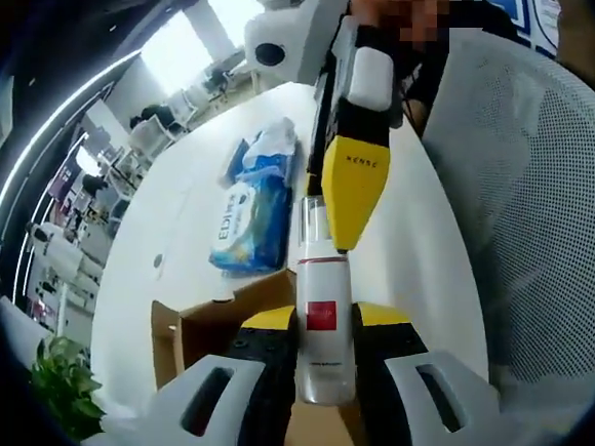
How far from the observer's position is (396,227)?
25.2 centimetres

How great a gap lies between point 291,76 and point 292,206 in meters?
0.23

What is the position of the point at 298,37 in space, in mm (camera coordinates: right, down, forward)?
(-3, -118, 101)

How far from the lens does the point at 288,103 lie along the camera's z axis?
591 mm

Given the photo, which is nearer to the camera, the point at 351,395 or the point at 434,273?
the point at 351,395

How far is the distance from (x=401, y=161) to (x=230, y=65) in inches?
193.88

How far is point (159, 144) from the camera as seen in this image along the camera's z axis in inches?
100.94

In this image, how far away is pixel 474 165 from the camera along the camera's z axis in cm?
18.9

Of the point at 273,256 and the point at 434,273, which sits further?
the point at 273,256

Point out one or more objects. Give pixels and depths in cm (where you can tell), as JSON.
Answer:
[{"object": "white round table", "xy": [202, 194], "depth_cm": 50.4}, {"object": "grey mesh chair", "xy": [541, 219]}, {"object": "white pump bottle", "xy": [321, 281], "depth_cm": 10.8}, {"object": "blue wipes pack", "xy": [250, 219], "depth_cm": 27.5}, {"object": "open cardboard shoe box", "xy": [212, 327], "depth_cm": 23.9}]

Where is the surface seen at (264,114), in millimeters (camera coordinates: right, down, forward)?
(-111, -336, 615)

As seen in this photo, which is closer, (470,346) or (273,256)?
(470,346)

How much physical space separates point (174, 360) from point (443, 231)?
1.463ft

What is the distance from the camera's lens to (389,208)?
27.0cm

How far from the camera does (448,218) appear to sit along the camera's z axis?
22.3 cm

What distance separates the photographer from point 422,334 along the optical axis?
17.6 cm

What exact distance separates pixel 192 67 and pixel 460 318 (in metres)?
5.71

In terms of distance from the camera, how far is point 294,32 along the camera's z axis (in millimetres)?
98
